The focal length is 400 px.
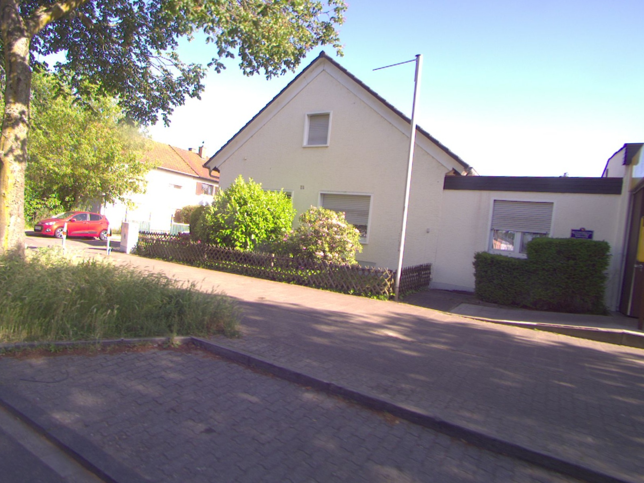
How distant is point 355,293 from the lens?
9238 mm

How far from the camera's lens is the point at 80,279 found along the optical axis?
5.23 meters

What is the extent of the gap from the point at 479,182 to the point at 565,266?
321 cm

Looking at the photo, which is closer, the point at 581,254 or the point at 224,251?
the point at 581,254

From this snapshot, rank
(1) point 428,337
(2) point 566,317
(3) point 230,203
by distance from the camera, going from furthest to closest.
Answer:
(3) point 230,203, (2) point 566,317, (1) point 428,337

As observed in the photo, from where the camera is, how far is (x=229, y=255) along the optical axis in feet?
38.5

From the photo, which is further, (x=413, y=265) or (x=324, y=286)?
(x=413, y=265)

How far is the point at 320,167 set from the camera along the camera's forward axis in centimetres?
1322

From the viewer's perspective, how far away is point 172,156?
37.9 m

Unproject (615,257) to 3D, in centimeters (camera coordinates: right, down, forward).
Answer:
(666, 36, 928)

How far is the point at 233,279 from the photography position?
10085 millimetres

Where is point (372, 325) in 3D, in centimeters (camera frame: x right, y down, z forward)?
(80, 131, 643)

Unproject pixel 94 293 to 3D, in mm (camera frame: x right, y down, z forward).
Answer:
(-2835, 618, 4822)

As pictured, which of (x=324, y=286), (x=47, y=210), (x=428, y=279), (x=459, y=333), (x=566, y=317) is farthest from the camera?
(x=47, y=210)

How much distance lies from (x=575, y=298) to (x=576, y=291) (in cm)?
25

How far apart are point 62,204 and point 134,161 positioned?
512cm

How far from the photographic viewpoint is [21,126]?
253 inches

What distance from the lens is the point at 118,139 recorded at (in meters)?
23.9

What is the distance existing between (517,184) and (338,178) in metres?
5.12

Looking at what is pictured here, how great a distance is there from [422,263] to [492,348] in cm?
578

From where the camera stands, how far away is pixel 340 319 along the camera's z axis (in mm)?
6644

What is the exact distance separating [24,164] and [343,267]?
6.54m
